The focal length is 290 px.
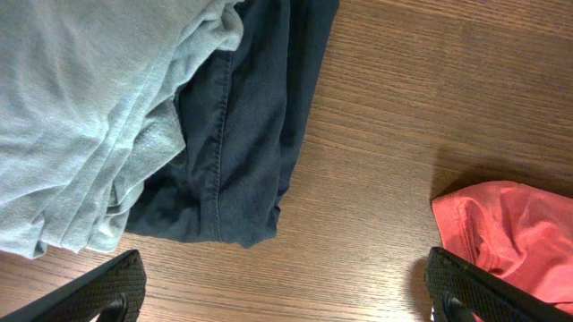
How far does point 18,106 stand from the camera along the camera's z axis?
125 mm

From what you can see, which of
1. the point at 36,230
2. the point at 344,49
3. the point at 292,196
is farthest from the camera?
the point at 292,196

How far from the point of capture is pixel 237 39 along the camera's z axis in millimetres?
142

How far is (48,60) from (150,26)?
46 mm

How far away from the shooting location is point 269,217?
19.2 centimetres

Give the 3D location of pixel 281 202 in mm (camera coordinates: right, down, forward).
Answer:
(-5, 32, 231)

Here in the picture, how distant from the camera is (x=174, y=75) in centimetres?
15.1

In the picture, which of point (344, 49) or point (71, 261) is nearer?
point (344, 49)

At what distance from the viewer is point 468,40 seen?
19.9 cm

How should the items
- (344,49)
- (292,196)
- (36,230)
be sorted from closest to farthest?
(36,230) → (344,49) → (292,196)

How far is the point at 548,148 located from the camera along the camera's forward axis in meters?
0.216

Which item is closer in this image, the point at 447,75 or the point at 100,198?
the point at 100,198

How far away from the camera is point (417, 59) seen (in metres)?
0.202

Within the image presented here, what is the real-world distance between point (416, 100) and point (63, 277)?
32.8 cm

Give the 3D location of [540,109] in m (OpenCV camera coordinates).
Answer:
(0.184, -0.038, 0.209)

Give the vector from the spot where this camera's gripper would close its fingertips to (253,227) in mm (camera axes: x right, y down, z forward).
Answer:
(-21, 8, 91)

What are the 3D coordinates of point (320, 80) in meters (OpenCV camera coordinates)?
(0.024, -0.058, 0.207)

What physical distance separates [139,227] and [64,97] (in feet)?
0.321

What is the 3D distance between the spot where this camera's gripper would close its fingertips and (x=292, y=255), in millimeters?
154

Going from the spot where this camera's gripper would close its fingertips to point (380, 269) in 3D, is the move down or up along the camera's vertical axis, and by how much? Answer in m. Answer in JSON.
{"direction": "down", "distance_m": 0.057}

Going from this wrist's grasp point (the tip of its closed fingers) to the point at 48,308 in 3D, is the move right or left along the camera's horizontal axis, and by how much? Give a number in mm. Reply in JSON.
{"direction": "left", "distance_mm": 49}

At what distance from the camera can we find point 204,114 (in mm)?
172

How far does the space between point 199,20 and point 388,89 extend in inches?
5.37

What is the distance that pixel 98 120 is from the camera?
0.444 feet

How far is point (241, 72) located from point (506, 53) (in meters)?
0.184

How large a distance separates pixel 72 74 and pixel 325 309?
24.7 centimetres

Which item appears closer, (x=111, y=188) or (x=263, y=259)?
(x=111, y=188)
